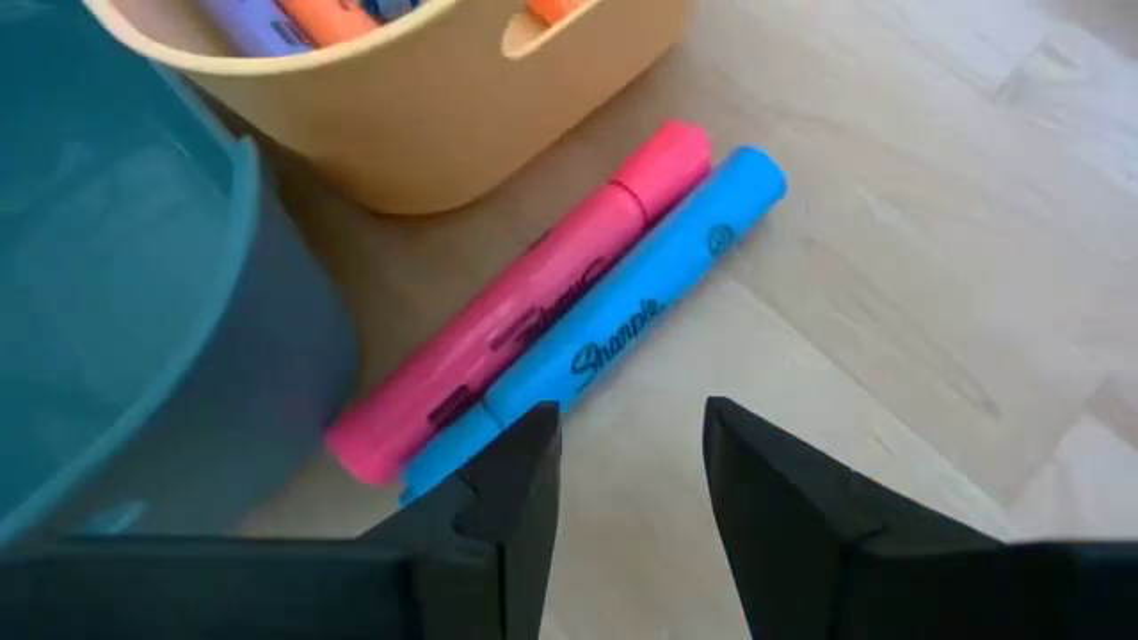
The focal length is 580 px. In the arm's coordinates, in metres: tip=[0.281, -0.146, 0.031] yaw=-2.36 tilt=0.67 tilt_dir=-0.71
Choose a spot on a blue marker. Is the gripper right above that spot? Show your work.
Blue marker: at (612, 329)
Going straight down, the gripper lands at: (622, 445)
Gap right in the picture ~ -0.002 m
Gap up in the picture ~ 0.026 m
Picture right, in the arm's axes = (cos(yaw), sin(yaw)) = (cos(-2.36), sin(-2.36)) = (-0.710, -0.704)
Picture up, in the arm's axes = (-sin(yaw), cos(yaw)) = (0.704, -0.710)
Move = gap right * picture right + gap up * picture up = -0.002 * (-0.710, -0.704) + 0.026 * (0.704, -0.710) = (0.020, -0.017) m
Goal = tip + move = (0.281, -0.146) + (0.020, -0.017) = (0.301, -0.163) m
Length of the move = sqrt(0.020**2 + (-0.017)**2) = 0.026 m
Lined up (within 0.02 m)? 0.026 >= 0.02, so no
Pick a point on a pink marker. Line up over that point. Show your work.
Pink marker: at (532, 292)
Going straight down, the gripper lands at: (622, 445)
Gap right in the picture ~ -0.022 m
Gap up in the picture ~ 0.036 m
Picture right, in the arm's axes = (cos(yaw), sin(yaw)) = (cos(-2.36), sin(-2.36)) = (-0.710, -0.704)
Picture up, in the arm's axes = (-sin(yaw), cos(yaw)) = (0.704, -0.710)
Move = gap right * picture right + gap up * picture up = -0.022 * (-0.710, -0.704) + 0.036 * (0.704, -0.710) = (0.041, -0.010) m
Goal = tip + move = (0.281, -0.146) + (0.041, -0.010) = (0.322, -0.156) m
Length of the move = sqrt(0.041**2 + (-0.010)**2) = 0.042 m
Lined up before the move (within 0.02 m)? 0.042 >= 0.02, so no
